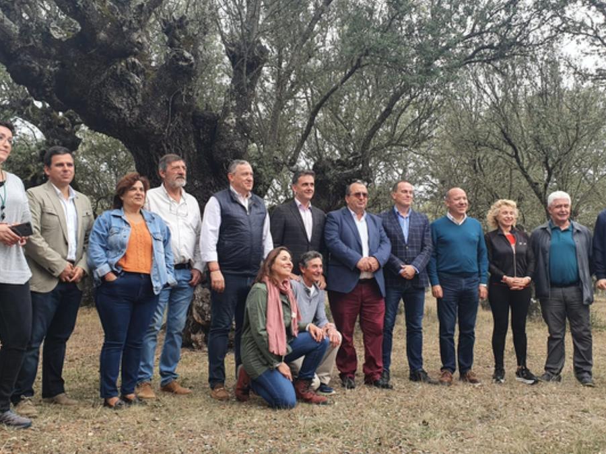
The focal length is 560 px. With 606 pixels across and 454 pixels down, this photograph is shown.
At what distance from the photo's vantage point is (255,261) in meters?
5.80

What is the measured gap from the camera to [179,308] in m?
5.70

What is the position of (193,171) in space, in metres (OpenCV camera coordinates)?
(-1.87, -0.94, 9.60)

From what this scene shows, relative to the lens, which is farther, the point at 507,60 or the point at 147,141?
the point at 507,60

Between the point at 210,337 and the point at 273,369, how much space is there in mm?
875

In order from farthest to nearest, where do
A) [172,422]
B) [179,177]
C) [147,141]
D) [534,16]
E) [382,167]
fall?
[382,167], [534,16], [147,141], [179,177], [172,422]

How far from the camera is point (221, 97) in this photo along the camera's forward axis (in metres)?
12.9

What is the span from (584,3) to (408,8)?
15.7 ft

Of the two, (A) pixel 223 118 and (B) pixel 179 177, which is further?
(A) pixel 223 118

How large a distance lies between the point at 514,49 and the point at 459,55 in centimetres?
150

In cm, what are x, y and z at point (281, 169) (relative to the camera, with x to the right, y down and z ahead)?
(-43, -116, 1132)

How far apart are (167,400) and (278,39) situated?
25.5 feet

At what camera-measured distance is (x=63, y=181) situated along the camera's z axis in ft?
16.5

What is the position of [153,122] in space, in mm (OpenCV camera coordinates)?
(-2393, -1675, 9007)

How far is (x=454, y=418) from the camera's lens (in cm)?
506

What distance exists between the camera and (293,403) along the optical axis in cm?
519

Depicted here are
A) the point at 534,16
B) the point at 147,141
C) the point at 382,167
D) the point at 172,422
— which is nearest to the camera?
the point at 172,422

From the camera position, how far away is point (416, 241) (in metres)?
6.64

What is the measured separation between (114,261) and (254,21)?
20.7ft

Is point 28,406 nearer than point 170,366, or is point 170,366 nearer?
point 28,406

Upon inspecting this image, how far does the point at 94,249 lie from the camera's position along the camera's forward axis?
16.0 ft

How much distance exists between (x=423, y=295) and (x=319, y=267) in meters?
1.69

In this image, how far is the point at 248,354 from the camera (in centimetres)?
521
